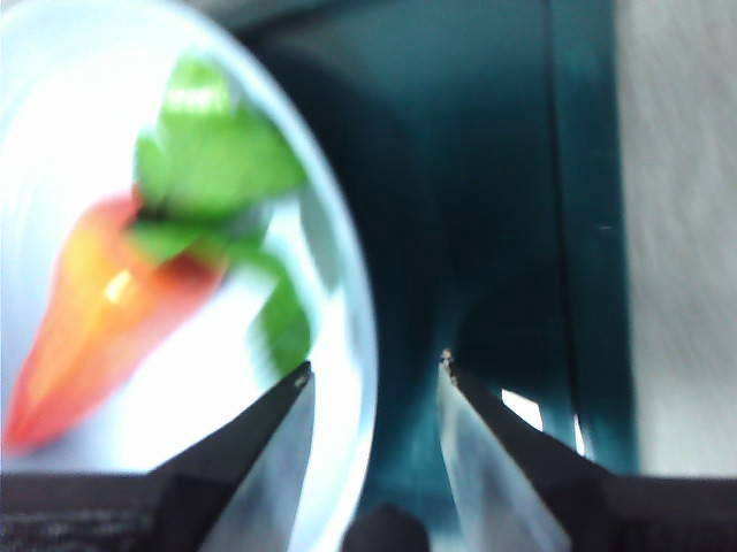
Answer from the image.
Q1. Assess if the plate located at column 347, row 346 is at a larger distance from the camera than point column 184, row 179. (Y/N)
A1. Y.

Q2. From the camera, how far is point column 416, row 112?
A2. 13.4 centimeters.

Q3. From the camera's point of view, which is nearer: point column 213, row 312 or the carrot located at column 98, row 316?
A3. The carrot located at column 98, row 316.

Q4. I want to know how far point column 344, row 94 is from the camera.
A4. 14.2 centimeters.

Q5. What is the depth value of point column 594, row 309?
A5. 12.1 centimeters.

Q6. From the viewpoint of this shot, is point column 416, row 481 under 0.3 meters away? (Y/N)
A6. Y.

